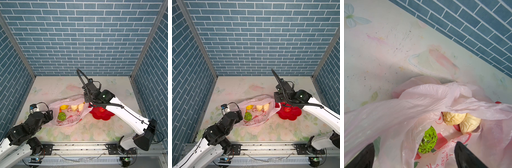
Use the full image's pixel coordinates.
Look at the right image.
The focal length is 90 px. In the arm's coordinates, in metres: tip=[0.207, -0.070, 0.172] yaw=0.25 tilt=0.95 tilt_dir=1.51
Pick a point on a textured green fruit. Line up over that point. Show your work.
Textured green fruit: pixel (427, 140)
Where the gripper would land: (386, 141)
Offset right in the picture ≈ 0.077 m
Offset up in the picture ≈ 0.002 m
Picture right, in the arm's axes = (cos(yaw), sin(yaw)) = (cos(0.25), sin(0.25)) = (0.969, 0.247)
Picture up, in the arm's axes = (-sin(yaw), cos(yaw)) = (-0.247, 0.969)
Move = offset right · picture right + offset up · picture up = 0.077 · (0.969, 0.247) + 0.002 · (-0.247, 0.969) = (0.074, 0.021) m
New position = tip + move = (0.207, -0.070) + (0.074, 0.021) = (0.281, -0.049) m
Length of the move = √(0.074² + 0.021²) = 0.077 m
Lined up before moving (within 0.02 m)? 0.077 ≥ 0.02, so no
